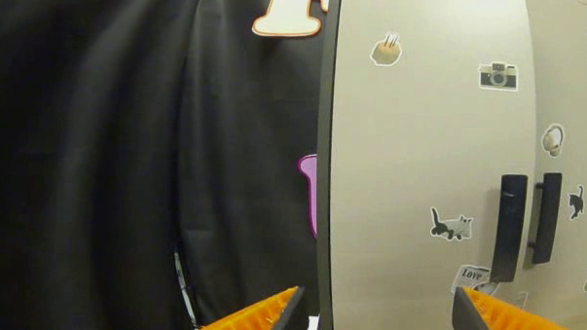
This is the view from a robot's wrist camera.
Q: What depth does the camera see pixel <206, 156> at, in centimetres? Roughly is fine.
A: Roughly 73 centimetres.
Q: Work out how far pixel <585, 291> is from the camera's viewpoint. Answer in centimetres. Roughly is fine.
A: Pixel <585, 291> sits about 27 centimetres away.
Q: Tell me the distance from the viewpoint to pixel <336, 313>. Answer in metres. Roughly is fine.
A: Depth: 0.36 metres.
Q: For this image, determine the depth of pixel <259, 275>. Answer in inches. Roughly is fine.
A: About 30 inches.
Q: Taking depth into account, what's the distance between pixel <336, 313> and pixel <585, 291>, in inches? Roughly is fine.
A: They're about 15 inches apart.
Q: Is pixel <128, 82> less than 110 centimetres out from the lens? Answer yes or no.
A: Yes
